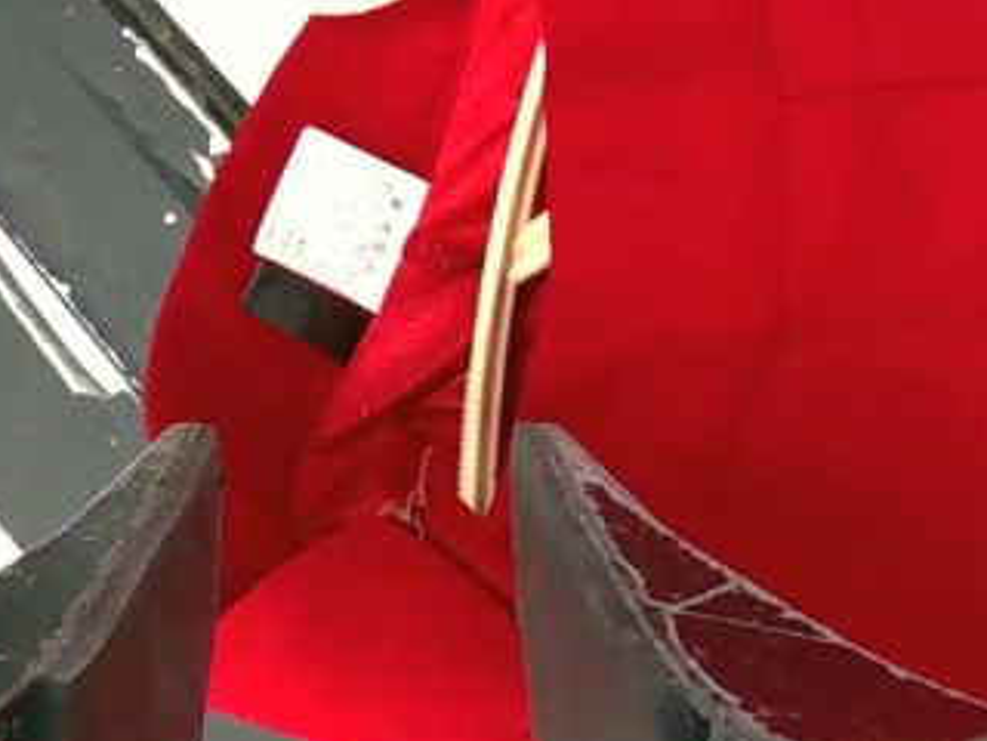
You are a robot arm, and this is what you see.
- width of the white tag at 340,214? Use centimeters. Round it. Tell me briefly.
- The true width of the white tag at 340,214 is 3 centimeters.
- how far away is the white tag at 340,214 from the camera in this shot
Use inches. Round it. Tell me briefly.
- Relative to the camera, the white tag at 340,214 sits at a depth of 11 inches.
